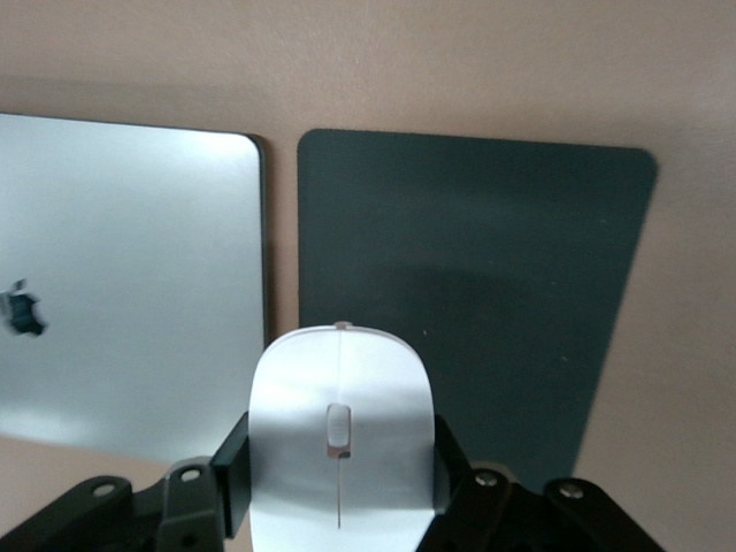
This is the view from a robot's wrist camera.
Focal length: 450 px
If you measured from the camera, would the point at (602, 291) or the point at (84, 301) be closer? Answer in a sentence.
=> It's the point at (602, 291).
